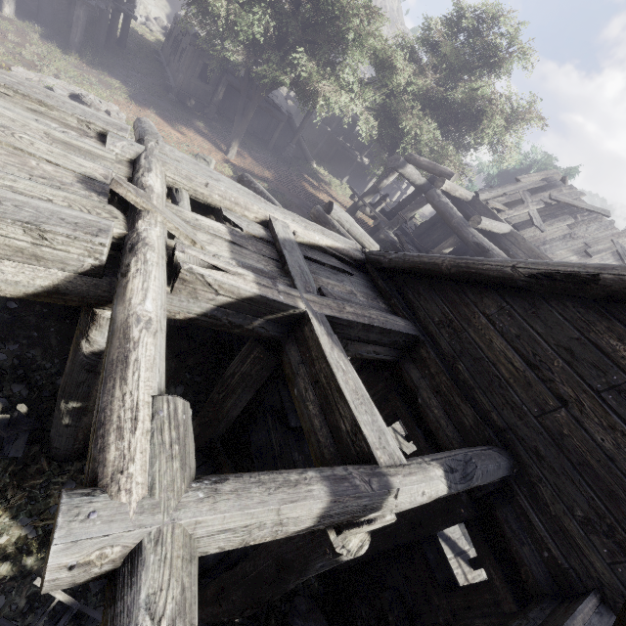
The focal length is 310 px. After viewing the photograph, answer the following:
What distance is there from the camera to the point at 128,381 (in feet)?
6.41

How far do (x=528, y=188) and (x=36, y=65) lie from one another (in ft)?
68.5

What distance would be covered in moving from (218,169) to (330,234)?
10.9m

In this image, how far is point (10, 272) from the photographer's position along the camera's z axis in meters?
2.56

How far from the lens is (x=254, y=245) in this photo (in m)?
4.64

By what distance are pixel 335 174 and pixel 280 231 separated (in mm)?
27989

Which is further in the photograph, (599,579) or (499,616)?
(499,616)

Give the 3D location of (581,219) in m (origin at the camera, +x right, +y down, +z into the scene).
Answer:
(11.29, -3.93, 13.16)

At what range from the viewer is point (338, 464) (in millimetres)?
3029

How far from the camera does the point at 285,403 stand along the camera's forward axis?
21.5ft

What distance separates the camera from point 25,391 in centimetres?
506

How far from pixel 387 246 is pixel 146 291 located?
2164 centimetres

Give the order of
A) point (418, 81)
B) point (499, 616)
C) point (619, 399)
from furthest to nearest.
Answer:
point (418, 81) > point (499, 616) > point (619, 399)

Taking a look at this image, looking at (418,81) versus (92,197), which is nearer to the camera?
(92,197)

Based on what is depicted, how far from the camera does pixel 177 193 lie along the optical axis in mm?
4453

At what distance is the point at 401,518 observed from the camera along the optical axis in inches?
202

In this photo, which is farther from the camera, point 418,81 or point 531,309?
point 418,81

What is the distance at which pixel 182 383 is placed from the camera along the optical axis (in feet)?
22.1

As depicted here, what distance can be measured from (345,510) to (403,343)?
3574mm

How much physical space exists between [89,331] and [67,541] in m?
2.52

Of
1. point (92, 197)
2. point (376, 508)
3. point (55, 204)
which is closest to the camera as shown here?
point (376, 508)

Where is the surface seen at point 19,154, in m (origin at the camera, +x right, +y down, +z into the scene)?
(-2.82, -1.52, 3.00)

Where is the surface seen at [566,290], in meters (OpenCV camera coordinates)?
(3.25, -0.28, 4.01)
